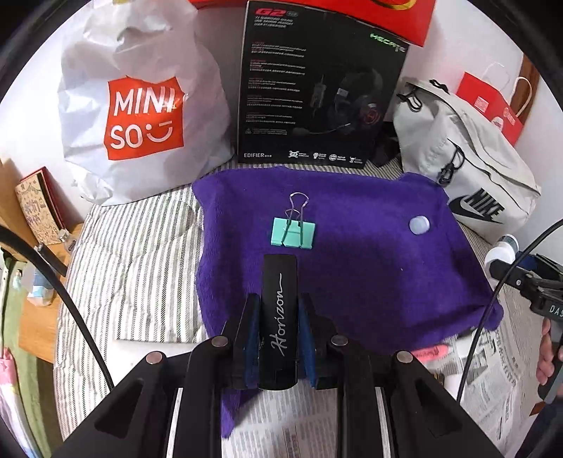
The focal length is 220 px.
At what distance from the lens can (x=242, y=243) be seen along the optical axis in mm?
209

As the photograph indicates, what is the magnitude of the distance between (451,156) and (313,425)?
0.372 m

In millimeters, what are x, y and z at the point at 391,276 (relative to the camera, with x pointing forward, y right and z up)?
(212, 124, -35)

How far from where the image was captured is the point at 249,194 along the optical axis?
232 millimetres

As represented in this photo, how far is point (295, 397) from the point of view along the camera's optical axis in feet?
0.464

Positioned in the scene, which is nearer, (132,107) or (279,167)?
(132,107)

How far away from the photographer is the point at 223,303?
152 millimetres

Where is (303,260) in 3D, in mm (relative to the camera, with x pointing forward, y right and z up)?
(211, 25, -16)

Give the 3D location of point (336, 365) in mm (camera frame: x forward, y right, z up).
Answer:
(67, 21, -43)

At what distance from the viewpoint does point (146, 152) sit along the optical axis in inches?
6.75

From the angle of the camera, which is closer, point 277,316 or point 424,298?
point 277,316

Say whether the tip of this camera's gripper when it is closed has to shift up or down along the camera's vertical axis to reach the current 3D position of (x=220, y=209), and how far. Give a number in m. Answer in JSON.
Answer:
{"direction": "up", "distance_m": 0.068}

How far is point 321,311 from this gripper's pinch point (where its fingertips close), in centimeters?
6.9

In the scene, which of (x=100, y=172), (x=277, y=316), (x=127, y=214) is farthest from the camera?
(x=127, y=214)

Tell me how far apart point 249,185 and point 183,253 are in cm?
10.2

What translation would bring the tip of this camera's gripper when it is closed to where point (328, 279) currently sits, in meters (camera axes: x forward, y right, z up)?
(0.071, 0.048, 0.001)

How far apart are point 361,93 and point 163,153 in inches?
9.98

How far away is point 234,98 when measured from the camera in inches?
8.76

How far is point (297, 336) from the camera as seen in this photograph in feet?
0.358

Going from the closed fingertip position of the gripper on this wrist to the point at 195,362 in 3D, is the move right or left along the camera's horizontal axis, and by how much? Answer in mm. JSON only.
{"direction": "left", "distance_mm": 28}

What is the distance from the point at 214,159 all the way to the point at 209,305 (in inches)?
7.90

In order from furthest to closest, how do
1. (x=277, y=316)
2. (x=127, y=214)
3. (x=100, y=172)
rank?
(x=127, y=214), (x=100, y=172), (x=277, y=316)

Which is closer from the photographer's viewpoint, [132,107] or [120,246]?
[132,107]

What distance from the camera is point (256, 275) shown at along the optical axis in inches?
7.73

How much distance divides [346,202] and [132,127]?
25.7cm

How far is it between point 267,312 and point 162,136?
0.181 metres

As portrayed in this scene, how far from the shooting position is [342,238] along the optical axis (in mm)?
232
